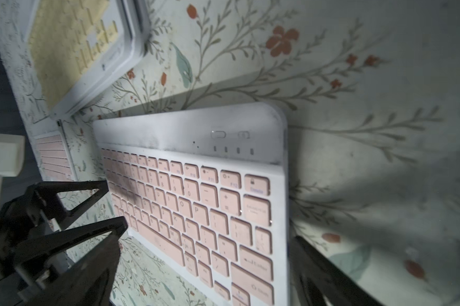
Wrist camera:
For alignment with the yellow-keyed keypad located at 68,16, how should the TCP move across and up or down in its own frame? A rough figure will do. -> 133 millimetres left, then 117 millimetres up
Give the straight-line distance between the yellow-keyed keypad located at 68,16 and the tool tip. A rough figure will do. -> Approximately 226 millimetres
